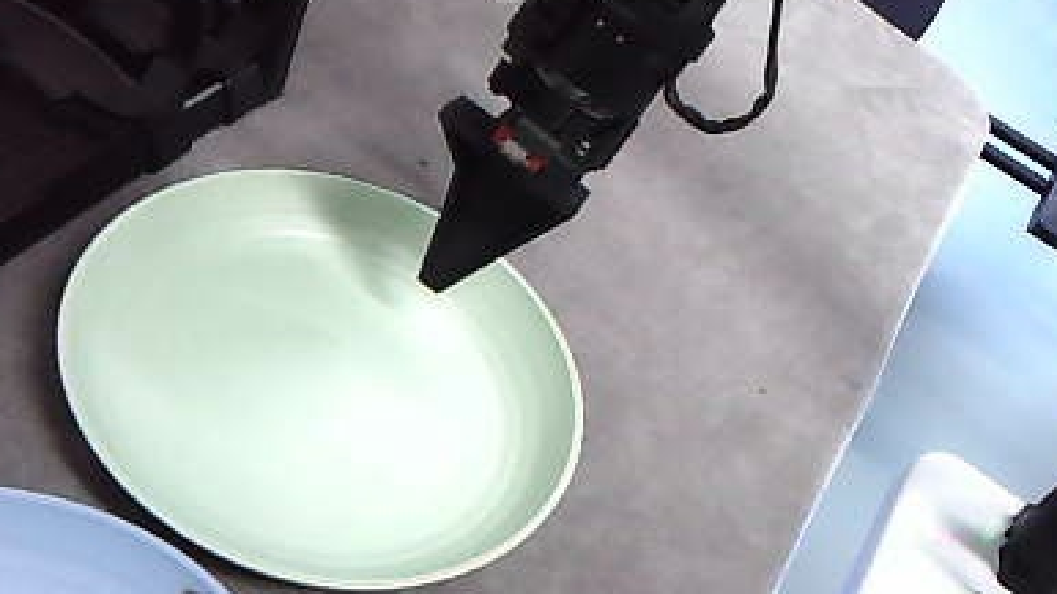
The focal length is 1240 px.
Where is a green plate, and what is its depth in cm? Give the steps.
Location: (349, 428)
Edges: (82, 260), (557, 498)
Size in the image = sqrt((557 - 82)**2 + (498 - 260)**2) = 531 px
Actual size ~ 19.9 cm
Distance from the camera = focal length * actual size / size in the image = 1240 * 19.9 / 531 = 46.5 cm
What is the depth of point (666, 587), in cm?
50.6
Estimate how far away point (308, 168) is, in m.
0.57
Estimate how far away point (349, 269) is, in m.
0.54
